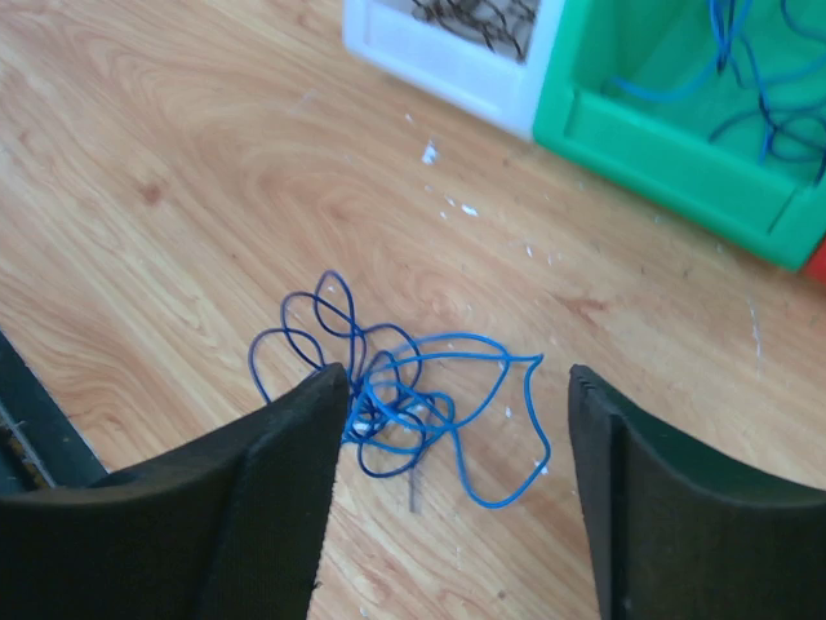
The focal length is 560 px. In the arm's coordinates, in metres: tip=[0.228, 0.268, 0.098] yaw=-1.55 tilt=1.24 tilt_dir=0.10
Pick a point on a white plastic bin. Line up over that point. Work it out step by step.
White plastic bin: at (465, 74)
Where the gripper would land: (518, 431)
Offset right in the image ≈ -0.013 m
Offset up in the image ≈ 0.154 m
Image right, in the arm's axes = (cos(yaw), sin(yaw)) = (cos(-1.55), sin(-1.55)) = (0.021, -1.000)
Image up, in the arm's axes = (-sin(yaw), cos(yaw)) = (1.000, 0.021)
Move = offset right × image right + offset up × image up = -0.013 × (0.021, -1.000) + 0.154 × (1.000, 0.021) = (0.154, 0.016) m
New position = tip + move = (0.228, 0.268) + (0.154, 0.016) = (0.382, 0.284) m
Distance to move = √(0.154² + 0.016²) = 0.155 m
Lined up before moving (within 0.02 m)? 0.155 ≥ 0.02, so no
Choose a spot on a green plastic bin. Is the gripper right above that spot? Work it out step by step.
Green plastic bin: at (640, 41)
Where the gripper would land: (518, 431)
Offset right in the image ≈ 0.067 m
Offset up in the image ≈ 0.171 m
Image right, in the arm's axes = (cos(yaw), sin(yaw)) = (cos(-1.55), sin(-1.55)) = (0.021, -1.000)
Image up, in the arm's axes = (-sin(yaw), cos(yaw)) = (1.000, 0.021)
Move = offset right × image right + offset up × image up = 0.067 × (0.021, -1.000) + 0.171 × (1.000, 0.021) = (0.172, -0.063) m
New position = tip + move = (0.228, 0.268) + (0.172, -0.063) = (0.400, 0.205) m
Distance to move = √(0.172² + (-0.063)²) = 0.183 m
Lined up (within 0.02 m)? 0.183 ≥ 0.02, so no
